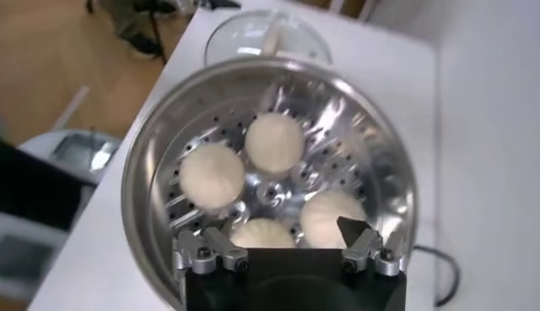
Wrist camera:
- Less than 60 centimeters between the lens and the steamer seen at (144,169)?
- yes
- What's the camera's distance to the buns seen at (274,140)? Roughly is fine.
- 32 centimeters, roughly.
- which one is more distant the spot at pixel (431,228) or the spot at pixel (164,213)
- I'd go with the spot at pixel (431,228).
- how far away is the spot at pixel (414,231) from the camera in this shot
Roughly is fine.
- Depth: 27 centimeters.
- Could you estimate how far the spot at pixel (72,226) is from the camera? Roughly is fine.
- It's roughly 89 centimeters from the lens.
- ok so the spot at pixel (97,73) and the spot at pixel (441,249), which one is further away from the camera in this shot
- My answer is the spot at pixel (97,73).
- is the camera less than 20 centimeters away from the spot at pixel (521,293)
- no
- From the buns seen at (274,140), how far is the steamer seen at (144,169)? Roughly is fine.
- My estimate is 15 centimeters.
